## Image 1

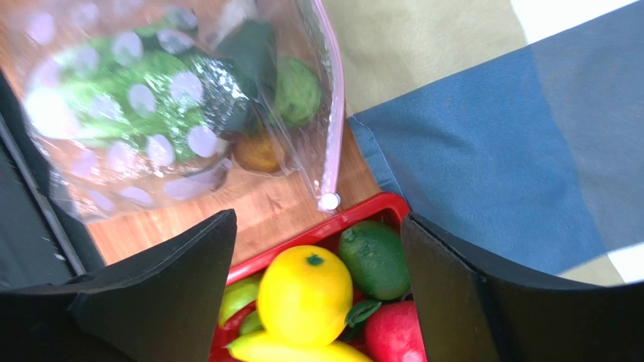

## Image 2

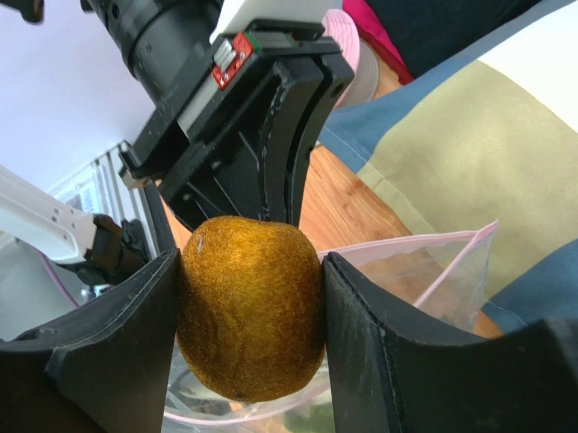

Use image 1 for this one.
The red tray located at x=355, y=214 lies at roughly 29.8 cm from the camera.
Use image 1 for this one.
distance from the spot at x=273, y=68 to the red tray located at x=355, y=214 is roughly 14.6 cm
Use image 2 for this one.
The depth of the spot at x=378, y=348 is 7.9 cm.
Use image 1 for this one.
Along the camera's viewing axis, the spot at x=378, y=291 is 28.1 cm out.
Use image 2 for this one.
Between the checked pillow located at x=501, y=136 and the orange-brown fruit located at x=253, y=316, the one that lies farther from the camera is the checked pillow.
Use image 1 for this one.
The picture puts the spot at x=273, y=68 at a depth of 26.4 cm.
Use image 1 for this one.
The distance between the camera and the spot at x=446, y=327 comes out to 9.7 cm.
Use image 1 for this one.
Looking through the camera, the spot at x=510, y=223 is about 23.0 cm away.
